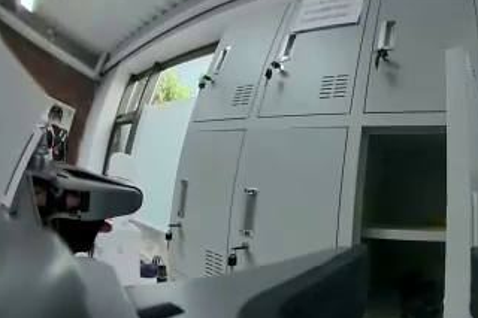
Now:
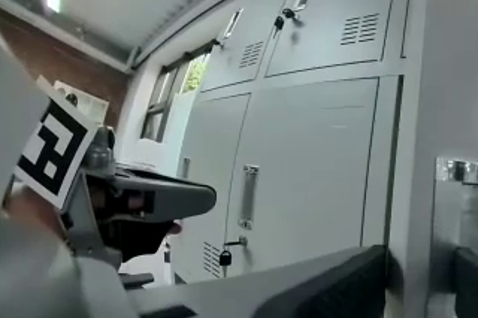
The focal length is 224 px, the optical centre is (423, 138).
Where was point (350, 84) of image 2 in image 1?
[327, 131]
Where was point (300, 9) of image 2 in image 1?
[285, 60]
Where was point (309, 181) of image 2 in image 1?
[299, 201]
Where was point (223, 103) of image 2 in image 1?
[219, 135]
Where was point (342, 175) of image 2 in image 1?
[323, 196]
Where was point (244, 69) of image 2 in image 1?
[237, 107]
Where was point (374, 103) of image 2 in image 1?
[344, 147]
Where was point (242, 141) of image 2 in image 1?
[240, 168]
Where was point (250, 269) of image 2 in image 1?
[250, 268]
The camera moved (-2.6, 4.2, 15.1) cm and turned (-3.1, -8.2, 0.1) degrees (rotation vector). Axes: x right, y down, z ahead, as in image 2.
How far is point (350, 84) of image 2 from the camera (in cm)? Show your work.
Match in image 1: (327, 131)
Lens distortion: small
Corrected for the turn = (327, 131) rotated by (3.1, 8.2, -0.1) degrees = (363, 120)
Disparity in y = 120 - 84 = 36 px
Pixels from centre = 120 - 138 = -18 px
Depth = (focal length * move down - pixels from centre * move ahead) / disparity = (224 * 4.2 - (-18) * 15.1) / 36 = (940.8 - (-271.8)) / 36 = 1212.6 / 36 = 33.7 cm
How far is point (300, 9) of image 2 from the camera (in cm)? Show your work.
Match in image 1: (285, 60)
Lens distortion: too large to triangulate
Estimated depth ~ 41.5 cm
